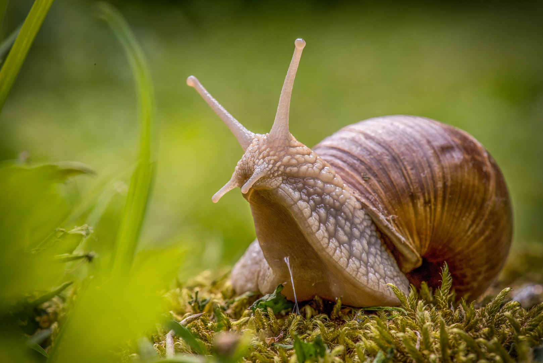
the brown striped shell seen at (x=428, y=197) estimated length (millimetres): 40
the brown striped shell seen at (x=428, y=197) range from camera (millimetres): 81
